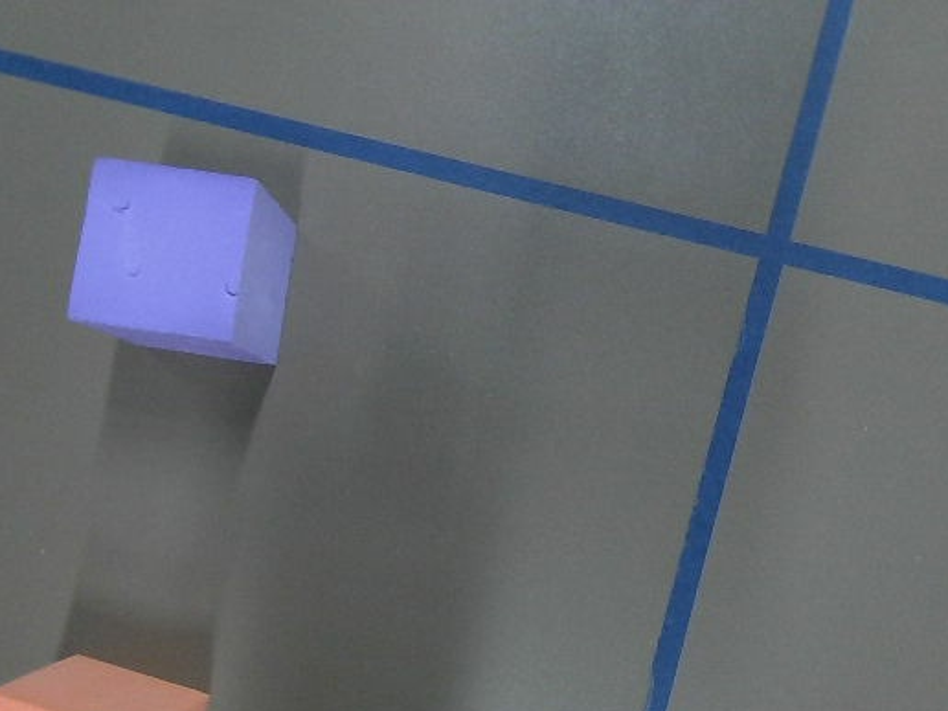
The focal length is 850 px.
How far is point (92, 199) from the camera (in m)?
0.306
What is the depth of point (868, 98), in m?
0.351
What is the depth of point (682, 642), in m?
0.347
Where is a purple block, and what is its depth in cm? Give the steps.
Pixel: (184, 261)
Edge pixels: (82, 244), (289, 276)
Apparent size = √((289 − 82)² + (276 − 244)²) = 209 px
Physical size ≈ 8.0 cm
Distance = focal length × physical size / apparent size = 850 × 8.0 / 209 = 32.5 cm
